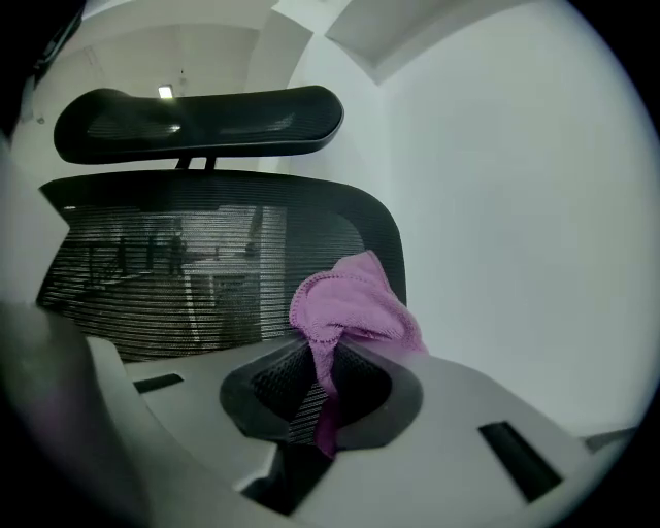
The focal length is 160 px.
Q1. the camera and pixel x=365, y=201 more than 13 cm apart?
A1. yes

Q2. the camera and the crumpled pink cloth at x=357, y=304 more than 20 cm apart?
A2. no

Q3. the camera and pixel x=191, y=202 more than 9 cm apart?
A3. yes

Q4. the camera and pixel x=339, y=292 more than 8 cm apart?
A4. yes

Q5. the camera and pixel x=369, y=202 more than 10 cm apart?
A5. yes

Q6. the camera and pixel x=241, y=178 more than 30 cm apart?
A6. no

